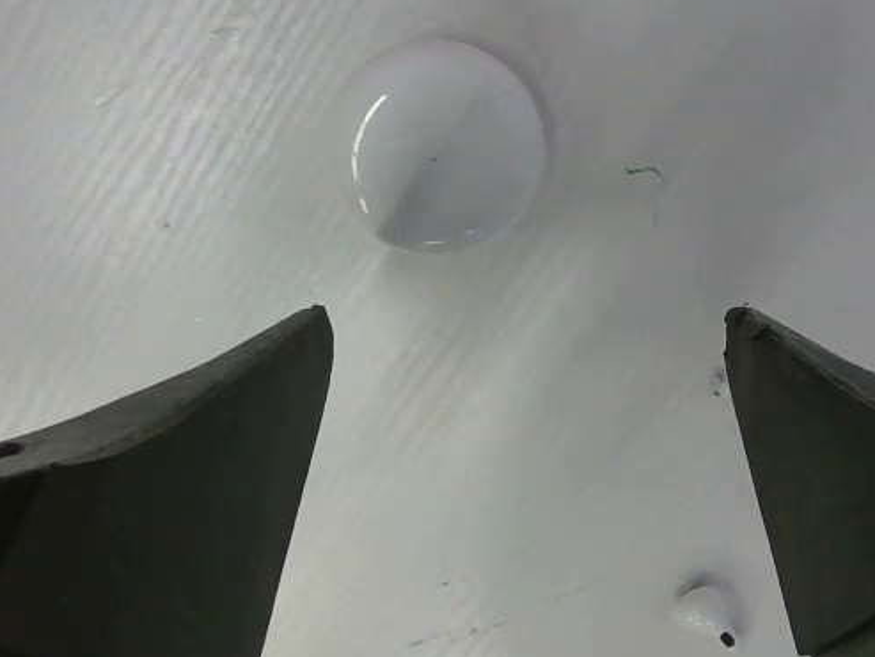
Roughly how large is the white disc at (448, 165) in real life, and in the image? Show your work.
True span ≈ 5.1 cm
Edge pixels: (440, 40), (454, 247)
Span in the image = √((454 − 440)² + (247 − 40)²) = 207 px
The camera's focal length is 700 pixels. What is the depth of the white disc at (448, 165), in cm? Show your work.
Distance from the camera = focal length × true span ÷ span in the image = 700 × 5.1 ÷ 207 = 17.2 cm
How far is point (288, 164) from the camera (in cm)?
16.8
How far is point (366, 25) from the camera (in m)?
0.160
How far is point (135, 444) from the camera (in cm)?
7.7
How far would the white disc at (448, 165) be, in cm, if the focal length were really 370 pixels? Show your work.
Distance from the camera = focal length × true span ÷ span in the image = 370 × 5.1 ÷ 207 = 9.1 cm
